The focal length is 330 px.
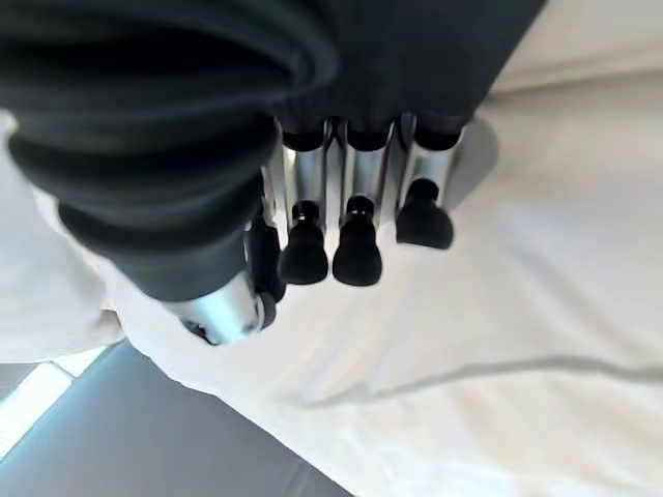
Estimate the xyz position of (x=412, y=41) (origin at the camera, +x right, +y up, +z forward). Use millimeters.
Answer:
(19, 44, 65)

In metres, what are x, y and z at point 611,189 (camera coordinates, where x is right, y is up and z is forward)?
(0.091, 0.023, 0.100)

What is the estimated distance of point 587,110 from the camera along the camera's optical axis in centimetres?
9.1

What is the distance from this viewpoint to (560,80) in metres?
0.09

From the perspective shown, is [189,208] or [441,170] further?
[441,170]

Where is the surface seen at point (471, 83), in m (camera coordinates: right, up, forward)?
(0.035, 0.041, 0.074)

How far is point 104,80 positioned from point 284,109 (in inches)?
1.83

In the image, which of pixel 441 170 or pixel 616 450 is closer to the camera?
pixel 441 170

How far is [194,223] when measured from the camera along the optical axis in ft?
0.22

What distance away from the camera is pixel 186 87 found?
50 mm

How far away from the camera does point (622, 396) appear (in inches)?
5.85

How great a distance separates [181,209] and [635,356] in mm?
177

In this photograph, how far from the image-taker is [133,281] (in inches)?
3.30

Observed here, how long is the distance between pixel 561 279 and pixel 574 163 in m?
0.05

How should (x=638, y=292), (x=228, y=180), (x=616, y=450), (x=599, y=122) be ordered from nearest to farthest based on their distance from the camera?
1. (x=228, y=180)
2. (x=599, y=122)
3. (x=638, y=292)
4. (x=616, y=450)

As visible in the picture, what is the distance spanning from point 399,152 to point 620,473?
0.23 meters

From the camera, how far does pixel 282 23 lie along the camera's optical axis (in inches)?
2.07

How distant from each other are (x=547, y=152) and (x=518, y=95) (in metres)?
0.02

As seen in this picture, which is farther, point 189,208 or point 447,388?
point 447,388

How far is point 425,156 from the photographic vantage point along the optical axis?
9.0 centimetres

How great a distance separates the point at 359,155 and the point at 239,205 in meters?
0.04

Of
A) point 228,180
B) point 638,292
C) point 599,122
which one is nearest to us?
point 228,180

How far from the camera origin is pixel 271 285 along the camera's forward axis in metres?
0.15
